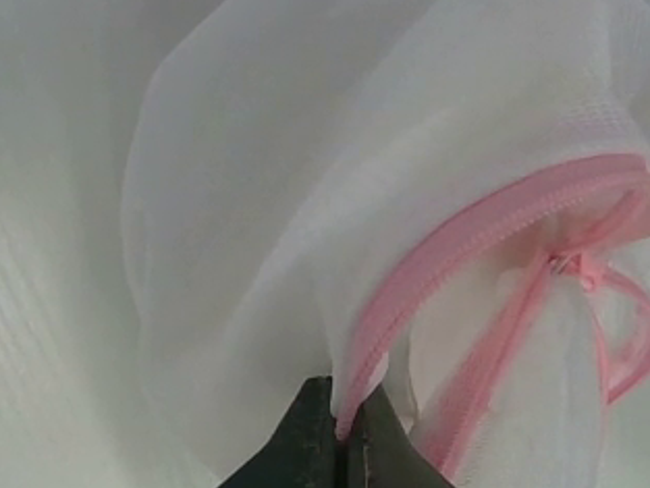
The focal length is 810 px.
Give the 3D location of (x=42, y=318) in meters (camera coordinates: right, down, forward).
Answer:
(-0.077, 0.021, 0.222)

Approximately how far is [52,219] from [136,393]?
0.061 meters

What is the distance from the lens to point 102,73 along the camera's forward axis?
20.9 centimetres

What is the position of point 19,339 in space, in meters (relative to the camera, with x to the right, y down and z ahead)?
(-0.083, 0.026, 0.220)

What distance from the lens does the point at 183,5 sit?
0.701 ft

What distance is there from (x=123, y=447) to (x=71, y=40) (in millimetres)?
121

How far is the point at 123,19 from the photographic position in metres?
0.207

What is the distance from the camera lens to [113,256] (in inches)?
8.92

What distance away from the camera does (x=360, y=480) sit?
0.094m

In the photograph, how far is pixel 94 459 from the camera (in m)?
0.244

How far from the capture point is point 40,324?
0.222 m

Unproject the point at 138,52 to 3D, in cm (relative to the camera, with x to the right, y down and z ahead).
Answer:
(-4.8, -4.9, 21.2)

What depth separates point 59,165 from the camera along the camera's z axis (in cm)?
21.1

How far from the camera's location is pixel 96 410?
239 millimetres
